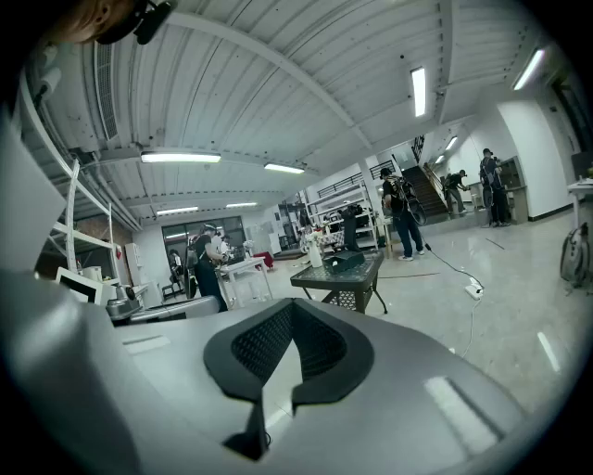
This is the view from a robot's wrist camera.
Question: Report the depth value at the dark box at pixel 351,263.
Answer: 98.2 centimeters.

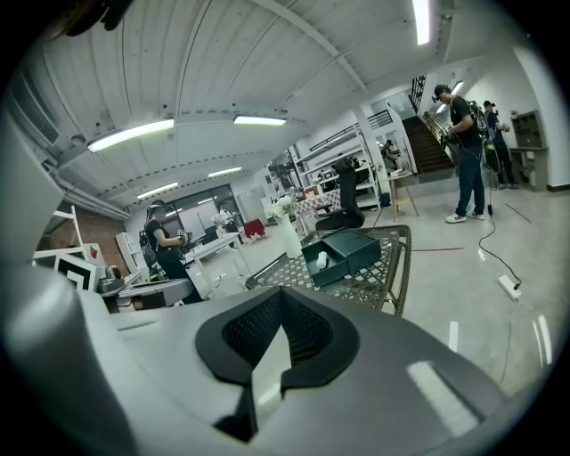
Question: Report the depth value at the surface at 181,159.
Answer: 277.0 centimeters.

